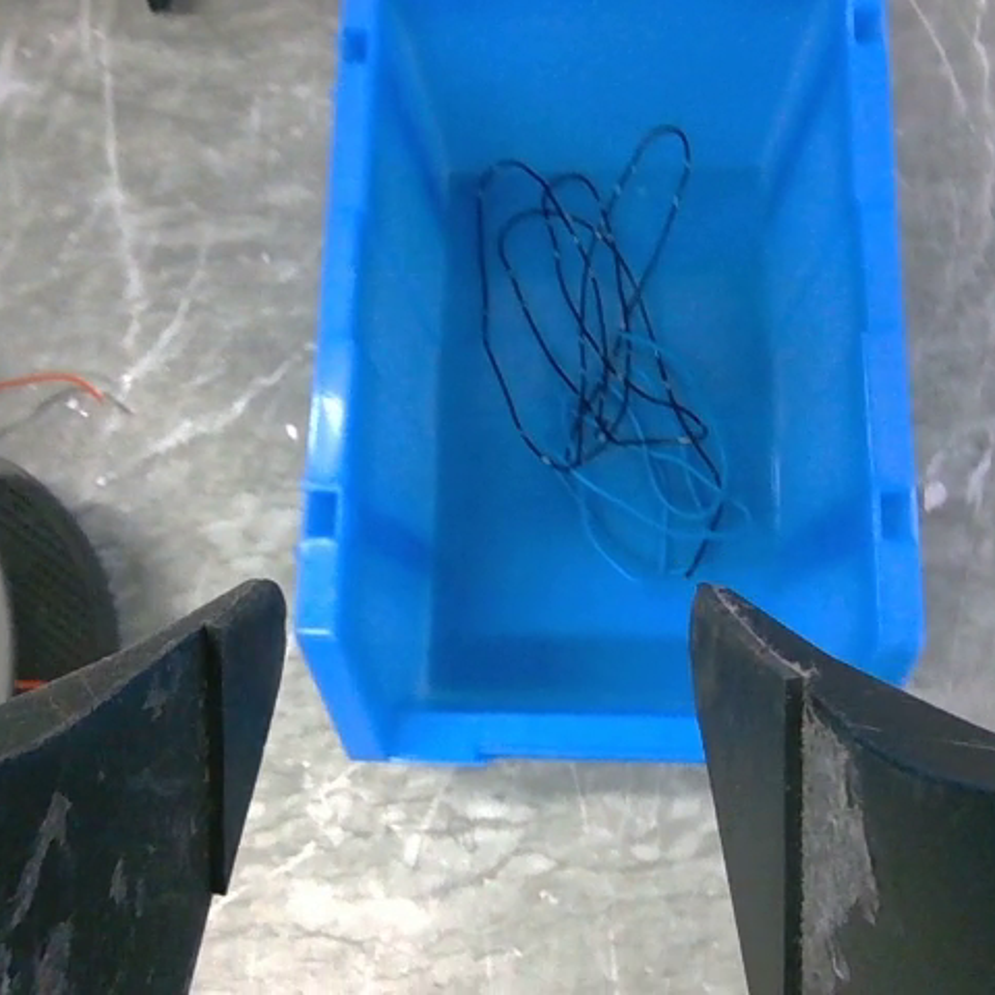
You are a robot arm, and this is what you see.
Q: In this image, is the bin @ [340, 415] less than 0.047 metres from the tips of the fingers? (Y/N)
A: N
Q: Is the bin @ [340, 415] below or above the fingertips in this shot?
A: above
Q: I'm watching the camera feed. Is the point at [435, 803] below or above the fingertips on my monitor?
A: below
